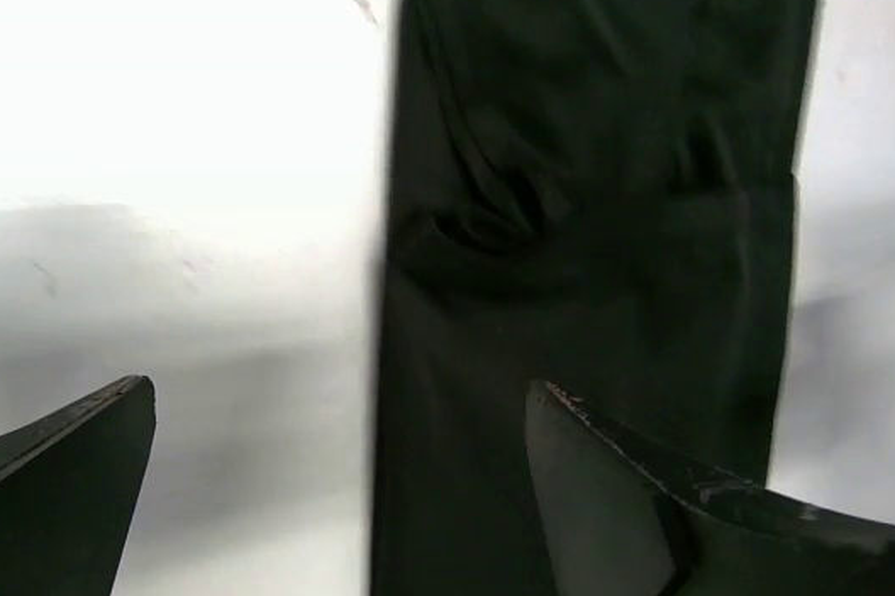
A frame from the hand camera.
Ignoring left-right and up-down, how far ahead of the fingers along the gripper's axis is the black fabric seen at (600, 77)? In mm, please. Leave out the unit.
165
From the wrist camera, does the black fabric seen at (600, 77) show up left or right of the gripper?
right
